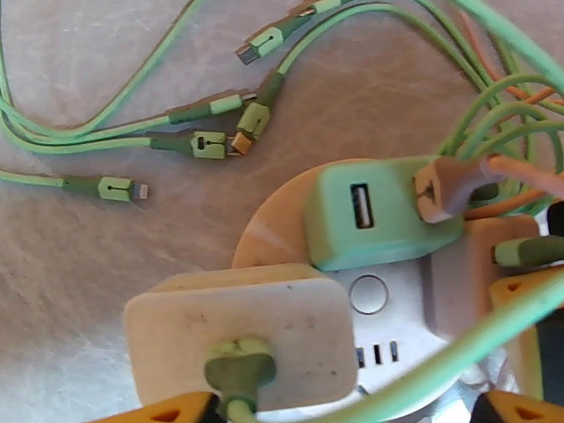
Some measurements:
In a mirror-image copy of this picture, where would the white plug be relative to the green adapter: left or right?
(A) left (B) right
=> B
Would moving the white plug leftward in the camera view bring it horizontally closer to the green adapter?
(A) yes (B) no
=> B
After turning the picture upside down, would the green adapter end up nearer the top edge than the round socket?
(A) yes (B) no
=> B
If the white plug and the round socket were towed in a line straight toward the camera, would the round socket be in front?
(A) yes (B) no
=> B
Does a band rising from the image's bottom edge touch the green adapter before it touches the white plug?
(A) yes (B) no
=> B
